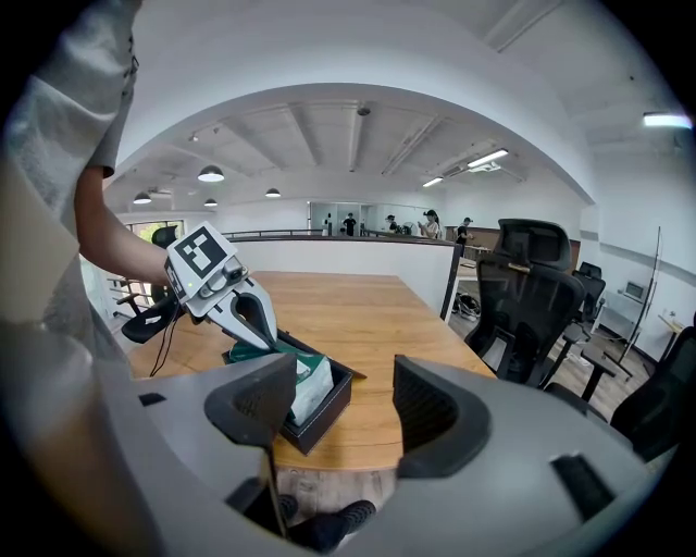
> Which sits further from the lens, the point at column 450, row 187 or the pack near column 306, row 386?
The point at column 450, row 187.
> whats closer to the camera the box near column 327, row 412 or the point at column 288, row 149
The box near column 327, row 412.
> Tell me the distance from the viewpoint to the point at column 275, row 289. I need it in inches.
31.3 in.
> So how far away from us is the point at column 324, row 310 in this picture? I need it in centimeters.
62.2 cm.
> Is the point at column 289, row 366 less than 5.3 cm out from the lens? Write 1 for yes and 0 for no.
0
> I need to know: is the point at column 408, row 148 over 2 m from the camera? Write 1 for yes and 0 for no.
1
